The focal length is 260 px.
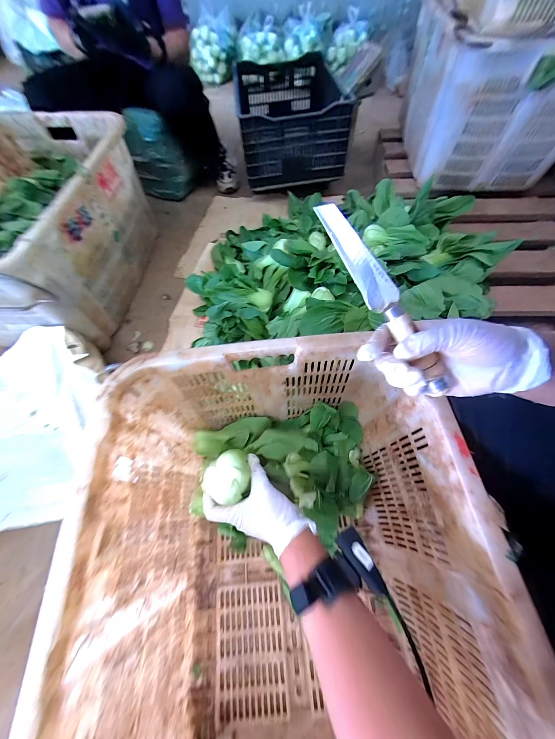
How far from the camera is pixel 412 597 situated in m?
0.445

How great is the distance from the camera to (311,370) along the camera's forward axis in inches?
17.60

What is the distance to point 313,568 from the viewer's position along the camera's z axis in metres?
0.282

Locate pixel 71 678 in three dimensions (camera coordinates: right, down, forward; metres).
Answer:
(-0.207, 0.311, 0.261)

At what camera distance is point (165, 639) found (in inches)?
17.09

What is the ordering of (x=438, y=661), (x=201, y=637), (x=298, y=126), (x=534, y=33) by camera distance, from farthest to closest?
(x=298, y=126) > (x=534, y=33) > (x=201, y=637) > (x=438, y=661)

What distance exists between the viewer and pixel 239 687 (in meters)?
0.462

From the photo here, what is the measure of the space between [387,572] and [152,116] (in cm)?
145.2

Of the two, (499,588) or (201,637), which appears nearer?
(499,588)

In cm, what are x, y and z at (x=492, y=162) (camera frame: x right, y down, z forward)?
(68.0, -65.4, 81.8)

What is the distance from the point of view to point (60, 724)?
0.795 ft

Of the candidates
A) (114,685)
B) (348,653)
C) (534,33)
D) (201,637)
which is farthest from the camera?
(534,33)

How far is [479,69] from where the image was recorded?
64.2 centimetres

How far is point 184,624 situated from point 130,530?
0.937 feet

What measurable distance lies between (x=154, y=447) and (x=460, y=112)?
45.42 inches

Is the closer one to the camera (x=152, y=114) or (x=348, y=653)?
(x=348, y=653)

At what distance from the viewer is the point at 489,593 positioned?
0.272 metres

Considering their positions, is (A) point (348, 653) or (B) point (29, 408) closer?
(A) point (348, 653)

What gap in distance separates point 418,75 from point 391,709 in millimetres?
1547

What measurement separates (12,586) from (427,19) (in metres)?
1.919

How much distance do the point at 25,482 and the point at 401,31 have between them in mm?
3020

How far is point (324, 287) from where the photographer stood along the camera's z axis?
52.1 cm

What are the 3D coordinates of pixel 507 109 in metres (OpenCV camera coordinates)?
(0.611, -0.691, 0.689)
